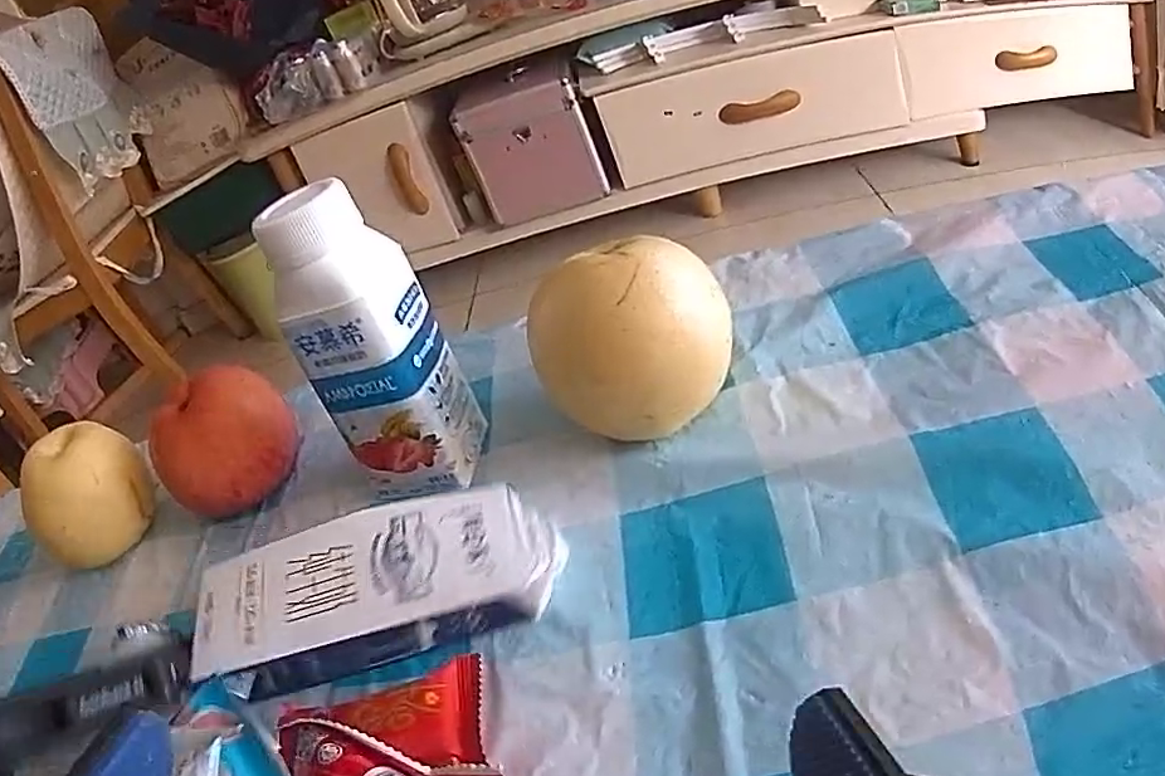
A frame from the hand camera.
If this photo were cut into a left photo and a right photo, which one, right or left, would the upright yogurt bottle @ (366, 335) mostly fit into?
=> left
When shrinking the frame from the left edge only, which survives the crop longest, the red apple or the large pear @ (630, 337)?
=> the large pear
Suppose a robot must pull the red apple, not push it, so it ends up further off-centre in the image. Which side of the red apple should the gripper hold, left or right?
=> left
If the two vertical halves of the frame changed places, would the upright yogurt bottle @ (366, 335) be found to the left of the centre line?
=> no
